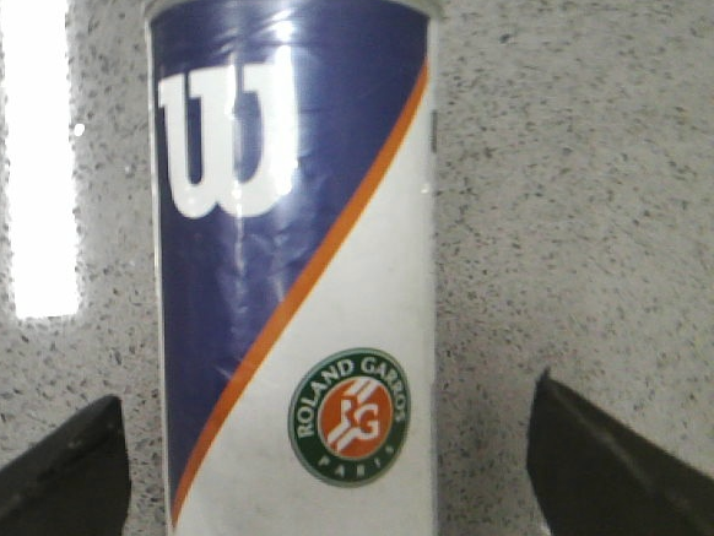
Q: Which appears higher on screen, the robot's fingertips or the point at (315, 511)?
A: In the photo, the robot's fingertips appear higher than the point at (315, 511).
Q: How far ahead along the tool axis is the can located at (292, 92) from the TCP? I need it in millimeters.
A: Estimated 26 mm.
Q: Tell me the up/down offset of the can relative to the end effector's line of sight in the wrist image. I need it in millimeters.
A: 61 mm up.
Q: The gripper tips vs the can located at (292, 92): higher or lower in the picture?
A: The gripper tips are lower in the picture.
